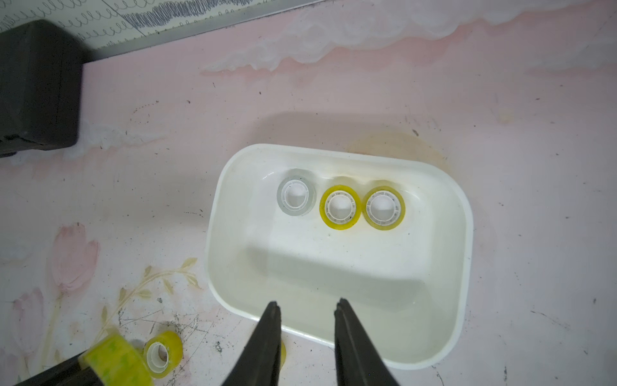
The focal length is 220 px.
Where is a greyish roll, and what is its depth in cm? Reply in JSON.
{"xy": [281, 200], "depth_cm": 28.3}
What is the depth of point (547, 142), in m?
0.23
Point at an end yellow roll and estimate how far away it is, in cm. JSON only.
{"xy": [401, 207], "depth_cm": 24.4}
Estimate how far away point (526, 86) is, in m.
0.24
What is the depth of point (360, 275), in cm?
25.5
